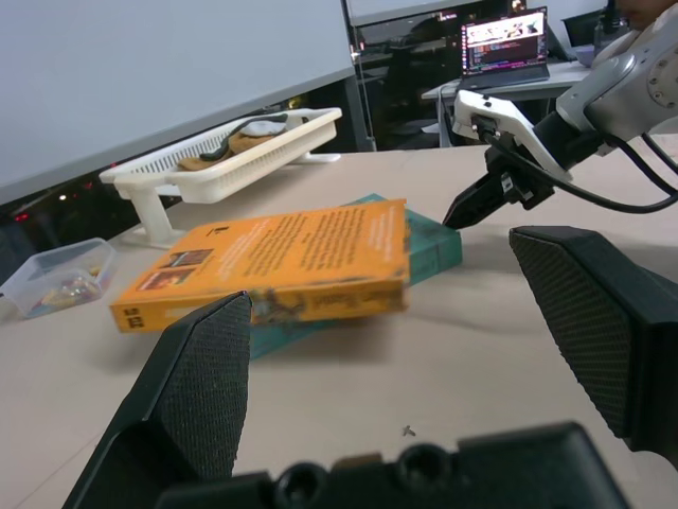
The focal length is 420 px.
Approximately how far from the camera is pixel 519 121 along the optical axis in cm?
32.0

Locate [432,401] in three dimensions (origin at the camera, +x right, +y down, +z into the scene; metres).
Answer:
(0.058, 0.092, 0.263)

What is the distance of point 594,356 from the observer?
0.073 m

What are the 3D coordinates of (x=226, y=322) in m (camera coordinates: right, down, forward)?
(-0.025, 0.015, 0.093)

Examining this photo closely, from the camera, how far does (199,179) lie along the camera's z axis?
54.1cm

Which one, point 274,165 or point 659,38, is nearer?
point 659,38

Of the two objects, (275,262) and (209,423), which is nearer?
(209,423)

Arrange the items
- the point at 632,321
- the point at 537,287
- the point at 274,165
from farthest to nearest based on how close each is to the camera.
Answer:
the point at 274,165, the point at 537,287, the point at 632,321

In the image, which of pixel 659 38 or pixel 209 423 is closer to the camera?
pixel 209 423

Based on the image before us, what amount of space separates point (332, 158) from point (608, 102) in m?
0.543

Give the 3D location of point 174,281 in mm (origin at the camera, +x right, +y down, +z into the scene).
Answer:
(-136, 20, 339)

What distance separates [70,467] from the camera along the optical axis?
10.68 inches

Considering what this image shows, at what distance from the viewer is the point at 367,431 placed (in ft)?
0.806

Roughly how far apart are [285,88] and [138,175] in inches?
29.72

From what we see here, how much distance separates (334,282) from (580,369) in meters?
0.216

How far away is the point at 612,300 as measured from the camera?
6.5cm

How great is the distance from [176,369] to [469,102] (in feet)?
1.074

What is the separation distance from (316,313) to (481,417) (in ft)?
0.411

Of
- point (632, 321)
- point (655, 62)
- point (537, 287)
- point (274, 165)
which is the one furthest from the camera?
point (274, 165)

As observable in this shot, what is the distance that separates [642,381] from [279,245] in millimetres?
319

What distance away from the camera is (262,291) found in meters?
0.300

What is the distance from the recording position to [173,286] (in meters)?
0.331

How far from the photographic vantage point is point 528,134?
0.321 m
